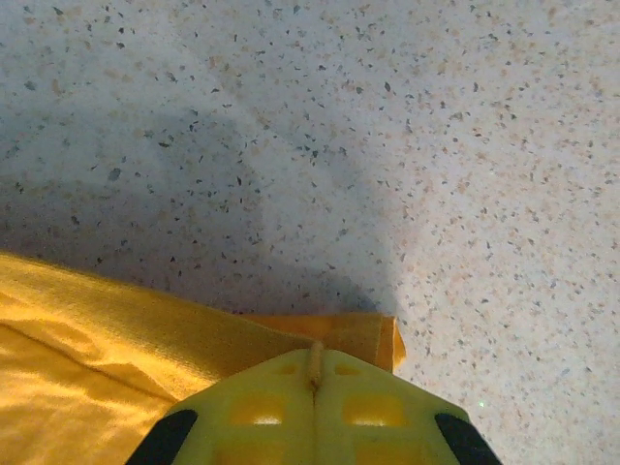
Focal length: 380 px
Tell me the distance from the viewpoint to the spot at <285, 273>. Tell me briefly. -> Looks like 6.5 inches.
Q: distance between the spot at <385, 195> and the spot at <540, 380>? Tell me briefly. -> About 6.3 inches.
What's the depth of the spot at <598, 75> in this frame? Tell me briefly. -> 7.4 inches.
